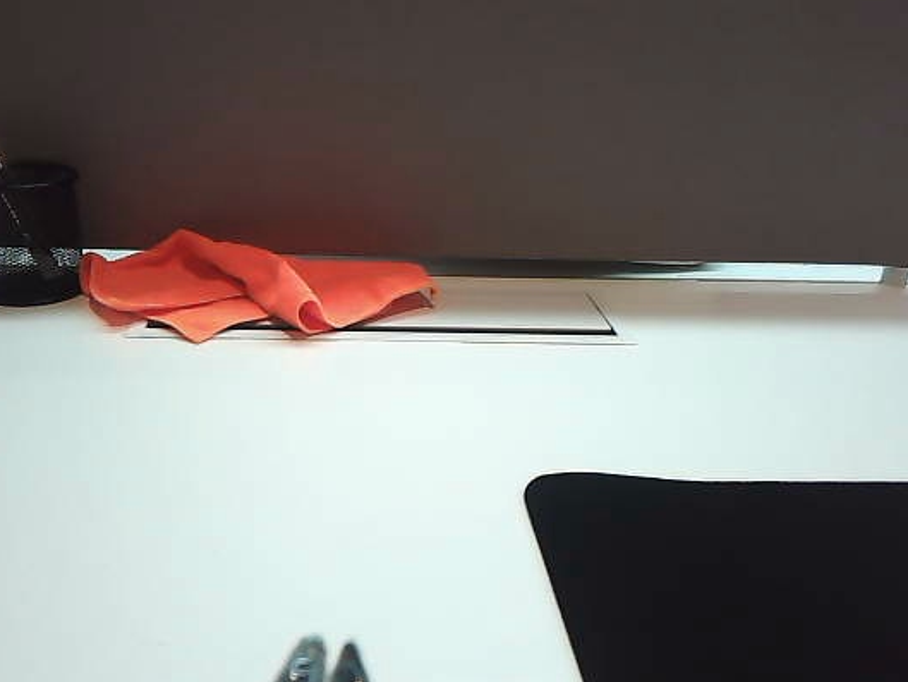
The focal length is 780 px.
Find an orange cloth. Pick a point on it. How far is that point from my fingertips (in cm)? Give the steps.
Where the fingertips would meet: at (329, 672), depth ≈ 9.5 cm
Orange cloth: at (194, 284), depth ≈ 65.7 cm
Forward = object depth − fingertip depth = 65.7 − 9.5 = 56.2 cm
Right of the fingertips ≈ -16.9 cm
Down from the fingertips ≈ -10.1 cm
Straight-line distance = √(forward² + right² + down²) = √(56.2² + (-16.9)² + (-10.1)²) = 59.5 cm
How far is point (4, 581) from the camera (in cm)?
34.7
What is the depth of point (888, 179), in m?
0.70
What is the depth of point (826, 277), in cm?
78.0
